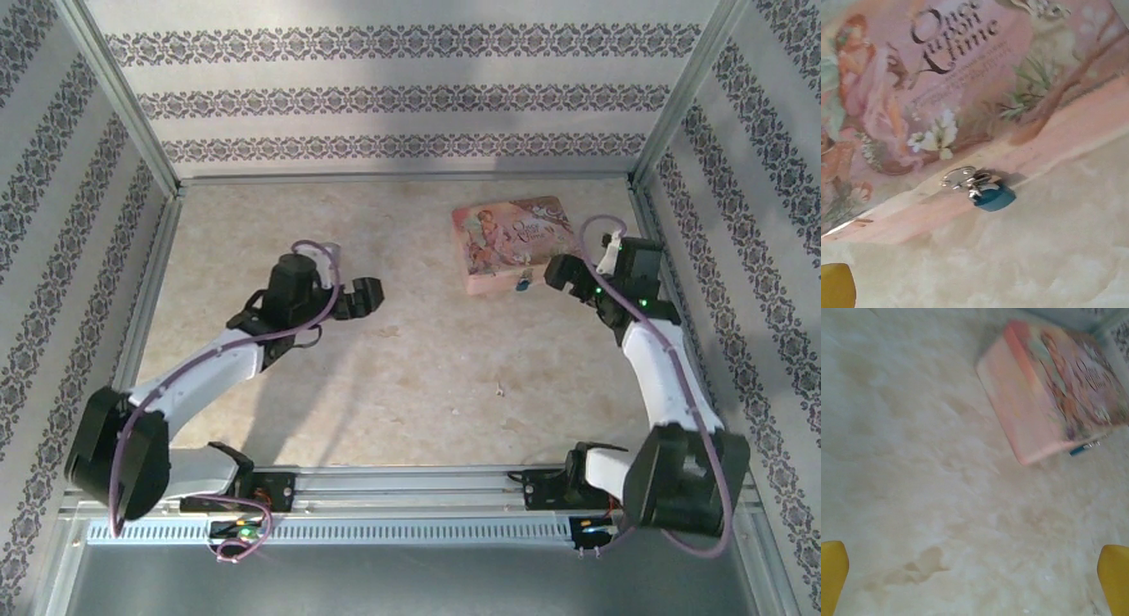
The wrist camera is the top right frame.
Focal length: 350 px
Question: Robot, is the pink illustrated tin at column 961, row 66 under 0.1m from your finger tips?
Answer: No.

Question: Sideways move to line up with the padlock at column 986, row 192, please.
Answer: Left 0.025m.

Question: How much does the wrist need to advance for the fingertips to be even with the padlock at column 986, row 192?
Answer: 0.130m.

